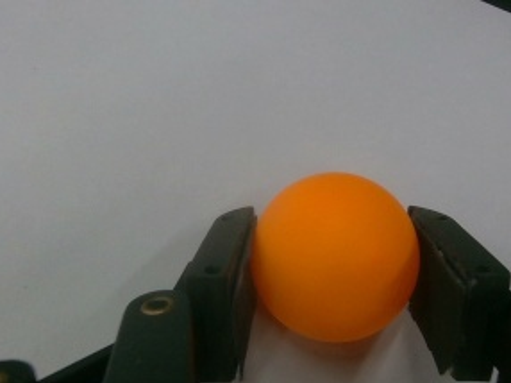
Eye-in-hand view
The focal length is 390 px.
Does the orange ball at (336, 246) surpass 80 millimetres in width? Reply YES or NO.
NO
